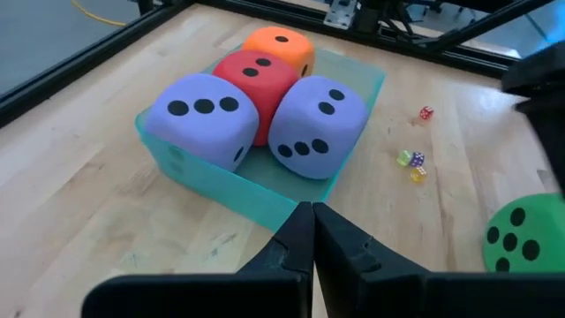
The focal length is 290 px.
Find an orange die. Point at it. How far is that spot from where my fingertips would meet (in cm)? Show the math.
Where the fingertips would meet: at (311, 212), depth ≈ 11.0 cm
Orange die: at (275, 40), depth ≈ 33.8 cm
Ahead = object depth - fingertip depth = 33.8 - 11.0 = 22.8 cm
Right of the fingertips ≈ -2.1 cm
Down from the fingertips ≈ -16.3 cm
Distance = √(ahead² + right² + down²) = √(22.8² + (-2.1)² + (-16.3)²) = 28.1 cm
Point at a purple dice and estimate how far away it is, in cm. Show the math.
Position in the image: (203, 116)
Edges: (162, 93), (253, 140)
Size in pixels = √((253 - 162)² + (140 - 93)²) = 102 px
True size ≈ 8.9 cm
Depth = focal length · true size / size in pixels = 290 · 8.9 / 102 = 25.3 cm
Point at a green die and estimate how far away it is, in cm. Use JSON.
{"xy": [524, 235], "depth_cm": 23.4}
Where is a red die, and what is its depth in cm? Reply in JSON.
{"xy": [253, 70], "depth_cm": 28.1}
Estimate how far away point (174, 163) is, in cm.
25.4
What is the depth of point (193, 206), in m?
0.278
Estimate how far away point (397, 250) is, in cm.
27.4
